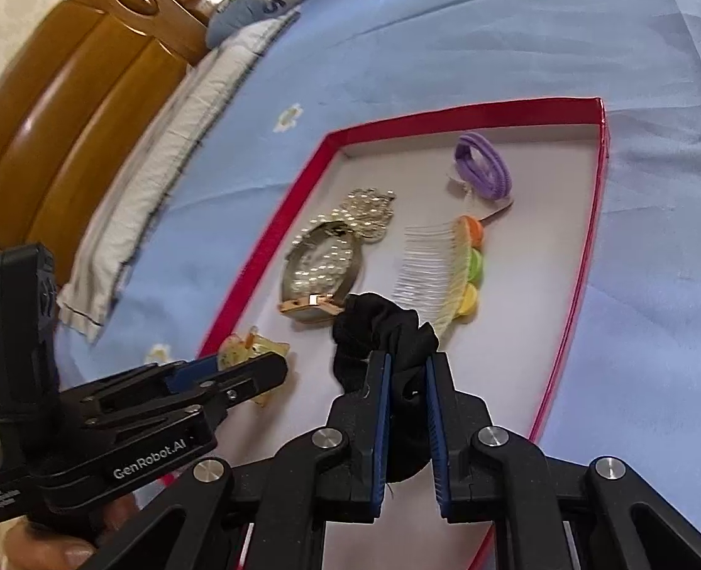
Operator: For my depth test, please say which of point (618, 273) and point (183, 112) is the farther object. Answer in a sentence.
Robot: As for point (618, 273) and point (183, 112), the farther away is point (183, 112).
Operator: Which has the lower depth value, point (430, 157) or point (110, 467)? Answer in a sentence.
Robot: When point (430, 157) and point (110, 467) are compared by distance to the camera, the closer is point (110, 467).
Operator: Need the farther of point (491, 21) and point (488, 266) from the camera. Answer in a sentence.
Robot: Ranking point (491, 21) and point (488, 266) by depth, the farther comes out as point (491, 21).
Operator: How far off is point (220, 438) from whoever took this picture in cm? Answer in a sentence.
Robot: The distance from the camera to point (220, 438) is 23.7 centimeters.
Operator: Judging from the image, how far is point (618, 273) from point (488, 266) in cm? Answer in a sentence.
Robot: Measured in 3D, the distance from point (618, 273) to point (488, 266) is 6.2 centimeters.
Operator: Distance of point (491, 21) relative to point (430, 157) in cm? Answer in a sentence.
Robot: Measured in 3D, the distance from point (430, 157) to point (491, 21) is 16.7 centimeters.
